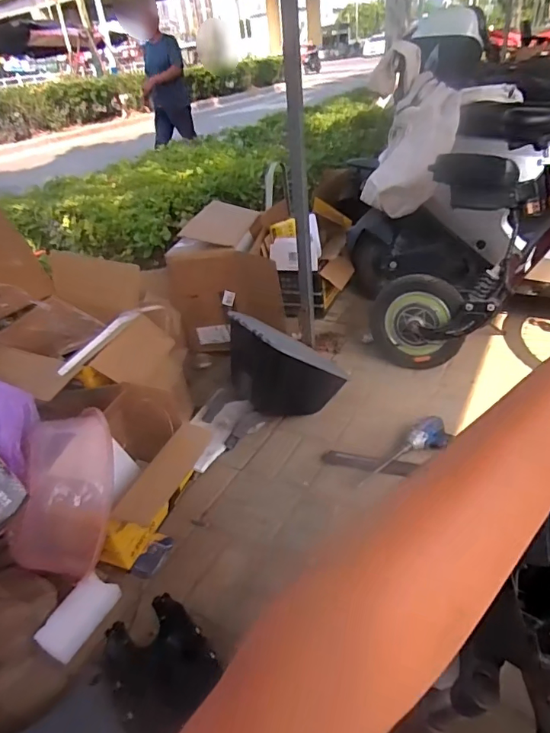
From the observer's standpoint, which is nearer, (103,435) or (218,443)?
(103,435)

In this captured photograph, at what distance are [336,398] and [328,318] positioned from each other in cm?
59.4

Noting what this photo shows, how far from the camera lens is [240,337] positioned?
4.689 feet

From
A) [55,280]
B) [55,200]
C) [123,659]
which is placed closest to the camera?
[123,659]

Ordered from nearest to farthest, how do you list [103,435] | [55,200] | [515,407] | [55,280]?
[515,407], [103,435], [55,280], [55,200]

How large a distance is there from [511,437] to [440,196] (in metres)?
1.582

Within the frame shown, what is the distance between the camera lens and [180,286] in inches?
69.48

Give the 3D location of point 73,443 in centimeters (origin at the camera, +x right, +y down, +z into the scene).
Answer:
(-43.3, 16.5, 103.4)

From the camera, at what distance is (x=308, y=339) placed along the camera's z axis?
5.970 ft

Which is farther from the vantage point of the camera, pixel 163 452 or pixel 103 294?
pixel 103 294

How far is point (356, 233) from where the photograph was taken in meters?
1.981

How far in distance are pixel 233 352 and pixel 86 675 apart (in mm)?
885

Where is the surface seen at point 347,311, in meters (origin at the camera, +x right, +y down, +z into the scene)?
(0.315, -0.239, 2.083)

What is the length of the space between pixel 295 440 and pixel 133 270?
2.479 ft

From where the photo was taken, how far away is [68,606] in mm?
991

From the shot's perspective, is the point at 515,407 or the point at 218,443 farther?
the point at 218,443

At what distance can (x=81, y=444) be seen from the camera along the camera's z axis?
103.2cm

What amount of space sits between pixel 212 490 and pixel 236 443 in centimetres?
17.9

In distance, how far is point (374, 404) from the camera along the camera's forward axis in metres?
1.468

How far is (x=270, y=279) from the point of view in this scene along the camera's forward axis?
165.5 centimetres

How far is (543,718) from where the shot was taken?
1.633 ft

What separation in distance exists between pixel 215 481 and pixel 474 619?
1106 millimetres

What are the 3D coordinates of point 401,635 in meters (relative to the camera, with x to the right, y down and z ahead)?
(0.061, 0.130, 0.233)
